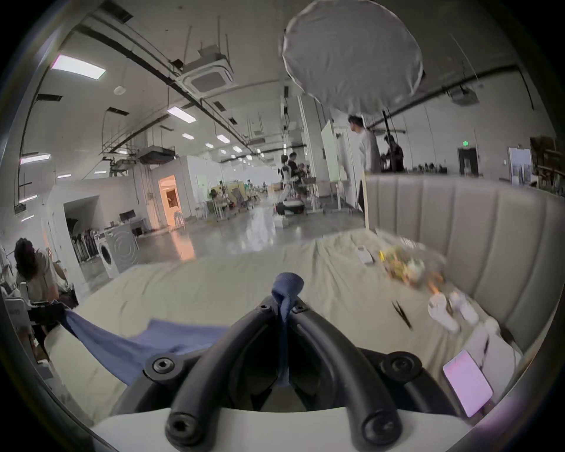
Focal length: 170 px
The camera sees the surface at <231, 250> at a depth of 250 cm.
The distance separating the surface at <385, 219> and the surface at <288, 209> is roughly 329 cm.
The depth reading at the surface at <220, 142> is 694 cm.
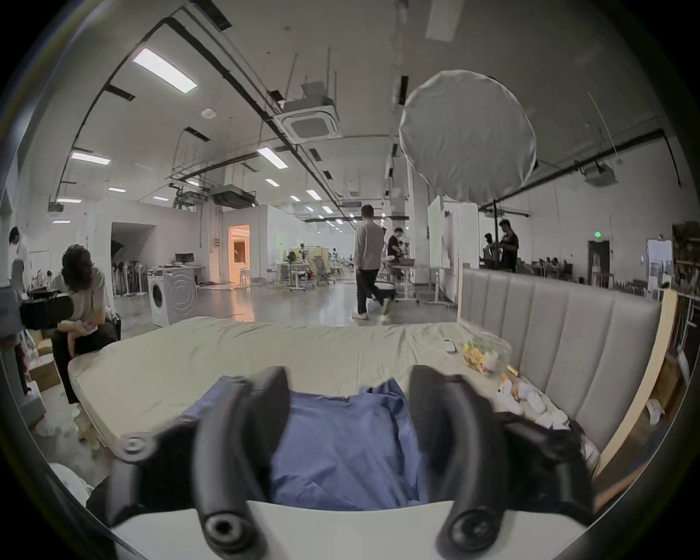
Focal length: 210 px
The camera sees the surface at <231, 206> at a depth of 681 cm.
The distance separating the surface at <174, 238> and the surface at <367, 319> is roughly 729 cm.
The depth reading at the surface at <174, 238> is 552 cm.
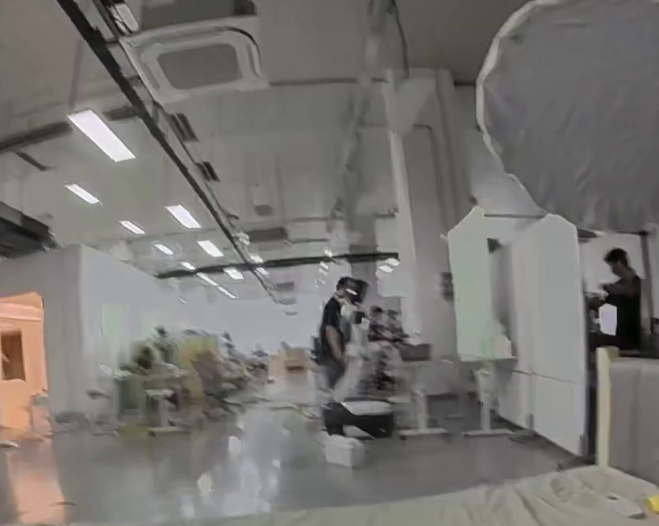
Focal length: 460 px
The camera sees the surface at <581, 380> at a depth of 271 cm.
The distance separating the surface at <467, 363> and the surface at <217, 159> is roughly 624 cm.
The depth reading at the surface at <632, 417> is 110 cm.
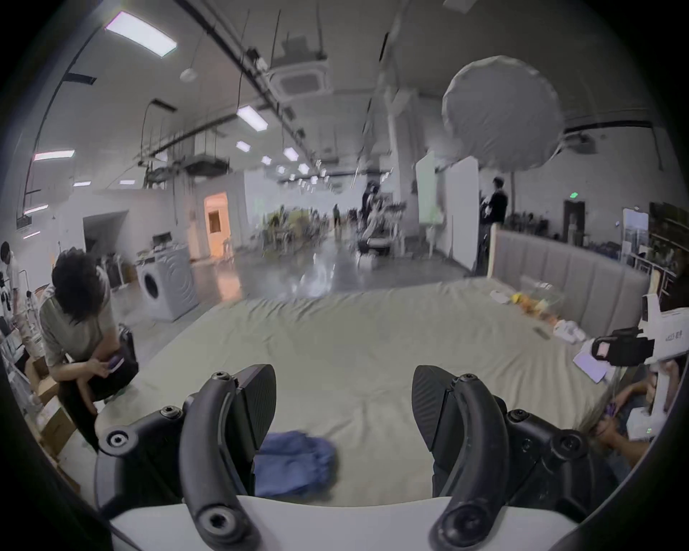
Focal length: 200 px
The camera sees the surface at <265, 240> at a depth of 648 cm.
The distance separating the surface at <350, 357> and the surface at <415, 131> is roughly 697 cm.
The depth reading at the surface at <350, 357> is 67 cm.
